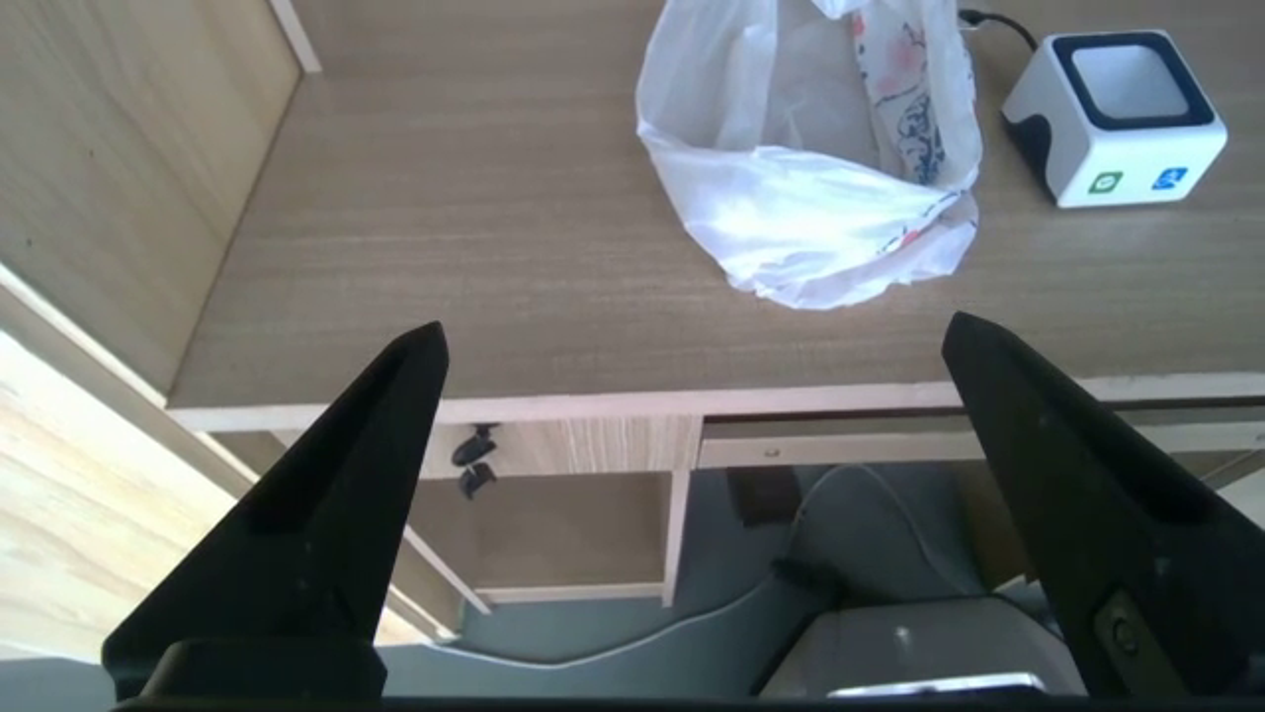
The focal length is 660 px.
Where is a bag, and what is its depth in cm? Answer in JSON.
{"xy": [811, 129], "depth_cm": 50.3}
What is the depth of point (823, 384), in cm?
38.6
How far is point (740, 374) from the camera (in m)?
0.390
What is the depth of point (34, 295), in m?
0.300
